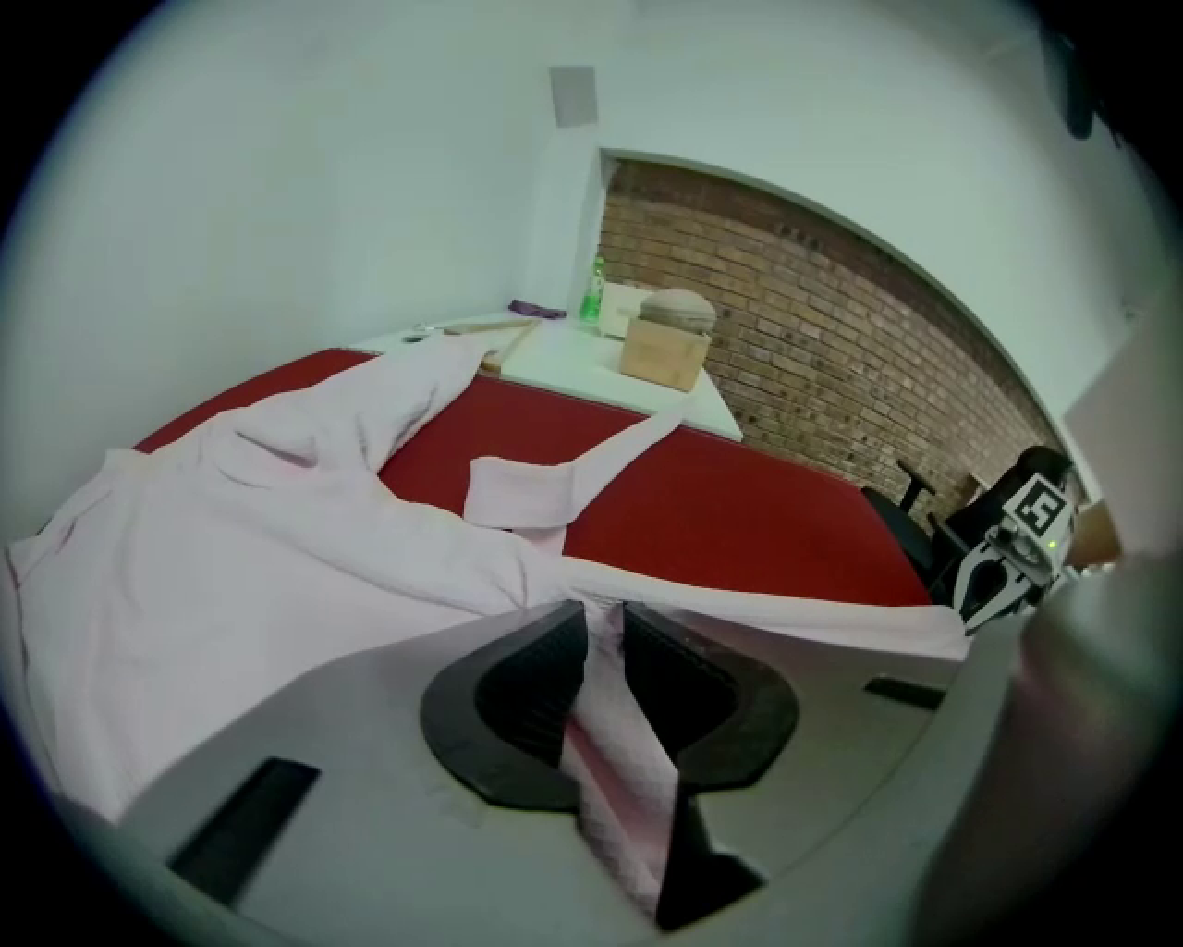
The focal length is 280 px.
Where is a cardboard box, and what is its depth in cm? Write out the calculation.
Location: (668, 356)
Opposite edges: (625, 345), (700, 364)
Apparent span = sqrt((700 - 625)**2 + (364 - 345)**2) = 77 px
Actual span ~ 10.9 cm
Depth = focal length * actual span / apparent span = 280 * 10.9 / 77 = 39.6 cm
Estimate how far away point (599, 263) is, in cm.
77.1
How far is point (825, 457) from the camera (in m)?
1.183
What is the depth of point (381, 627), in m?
0.093
